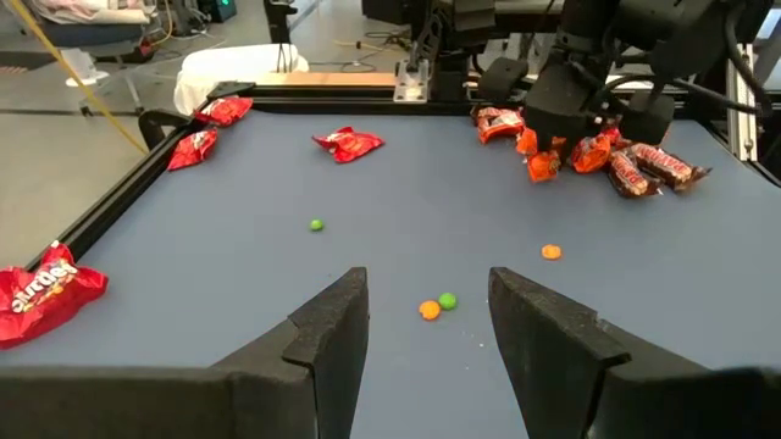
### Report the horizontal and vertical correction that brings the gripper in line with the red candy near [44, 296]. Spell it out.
left eleven inches, down four inches

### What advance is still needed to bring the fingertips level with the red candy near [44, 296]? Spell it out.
seven inches

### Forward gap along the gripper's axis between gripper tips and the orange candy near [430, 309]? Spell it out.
seven inches

